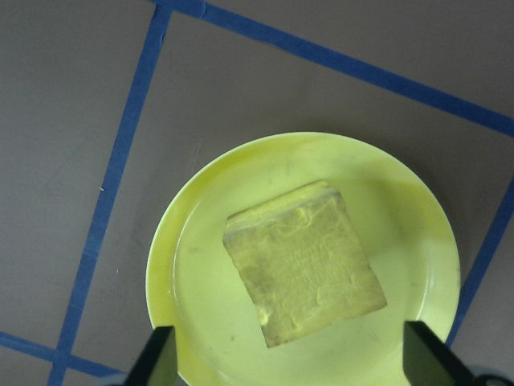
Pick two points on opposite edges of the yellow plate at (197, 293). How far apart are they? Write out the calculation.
True size ≈ 18.3 cm
Opposite edges: (148, 259), (458, 259)
Apparent size = 458 - 148 = 310 px
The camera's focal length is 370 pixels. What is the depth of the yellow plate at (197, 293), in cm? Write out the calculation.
Distance from the camera = focal length · true size / apparent size = 370 · 18.3 / 310 = 21.8 cm
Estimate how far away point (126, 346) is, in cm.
24.7
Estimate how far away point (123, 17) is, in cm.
21.3
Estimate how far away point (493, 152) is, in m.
0.225
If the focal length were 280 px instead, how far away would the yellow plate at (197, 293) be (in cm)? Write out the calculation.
Distance from the camera = focal length · true size / apparent size = 280 · 18.3 / 310 = 16.5 cm
